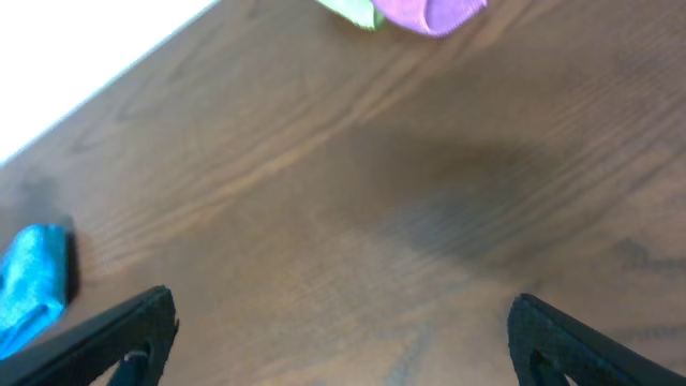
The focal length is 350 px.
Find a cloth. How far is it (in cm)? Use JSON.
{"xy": [34, 262], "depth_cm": 37.4}
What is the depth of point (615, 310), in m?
0.19
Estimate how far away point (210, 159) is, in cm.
37.7
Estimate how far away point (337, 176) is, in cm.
30.2
